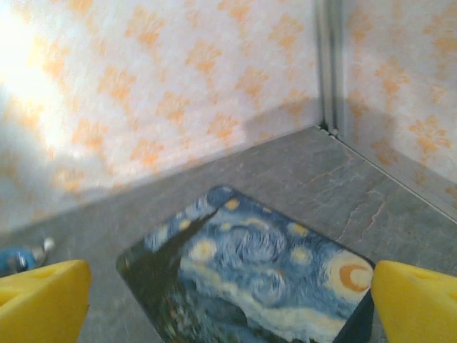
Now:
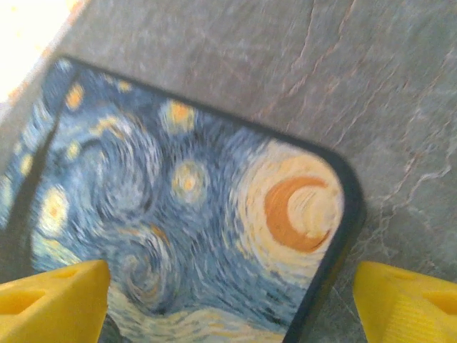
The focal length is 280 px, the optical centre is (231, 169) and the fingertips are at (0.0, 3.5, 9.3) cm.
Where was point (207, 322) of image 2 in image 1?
[304, 314]
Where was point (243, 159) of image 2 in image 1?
[330, 253]
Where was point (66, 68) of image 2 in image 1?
[227, 190]
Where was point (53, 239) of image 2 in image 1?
[200, 264]
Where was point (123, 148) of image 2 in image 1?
[263, 234]
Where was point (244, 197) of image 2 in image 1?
[330, 267]
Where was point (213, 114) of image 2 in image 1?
[317, 234]
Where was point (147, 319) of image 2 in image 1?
[265, 309]
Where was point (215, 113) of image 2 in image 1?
[317, 234]
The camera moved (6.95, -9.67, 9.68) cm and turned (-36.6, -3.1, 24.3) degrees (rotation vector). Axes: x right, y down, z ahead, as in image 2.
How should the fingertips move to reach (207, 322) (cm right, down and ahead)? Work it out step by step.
Match in image 1: (304, 314)
Lens distortion: small
Without the rotation = (304, 314) rotated by (36.6, 3.1, -24.3) degrees = (328, 86)
Disparity in y = 86 − 322 = -236 px
Pixels from centre = 86 − 169 = -83 px
Depth = (focal length × move down − pixels from centre × move ahead) / disparity = (280 × (-9.67) − (-83) × 9.68) / (-236) = (-2707.6 − (-803.44)) / (-236) = -1904.16 / (-236) = 8.1 cm
Right of the camera = (x − centre x) × depth / focal length = (207 − 231) × 8.1 / 280 = -0.7 cm
Down from the camera = (y − centre y) × depth / focal length = (322 − 169) × 8.1 / 280 = 4.4 cm
Offset = (right, down, depth) − fingertips = (-0.7, 4.4, 8.1) − (0.0, 3.5, 9.3) = (-0.7, 0.9, -1.2) cm
Is that point where the fingertips would close? yes
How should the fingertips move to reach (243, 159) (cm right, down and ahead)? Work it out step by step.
Match in image 1: (330, 253)
Lens distortion: small
Without the rotation = (330, 253) rotated by (36.6, 3.1, -24.3) degrees = (342, 15)
Disparity in y = 15 − 159 = -144 px
Pixels from centre = 15 − 169 = -154 px
Depth = (focal length × move down − pixels from centre × move ahead) / disparity = (280 × (-9.67) − (-154) × 9.68) / (-144) = (-2707.6 − (-1490.72)) / (-144) = -1216.88 / (-144) = 8.5 cm
Right of the camera = (x − centre x) × depth / focal length = (243 − 231) × 8.5 / 280 = 0.4 cm
Down from the camera = (y − centre y) × depth / focal length = (159 − 169) × 8.5 / 280 = -0.3 cm
Offset = (right, down, depth) − fingertips = (0.4, -0.3, 8.5) − (0.0, 3.5, 9.3) = (0.4, -3.8, -0.8) cm
Is that point where the fingertips would close? no
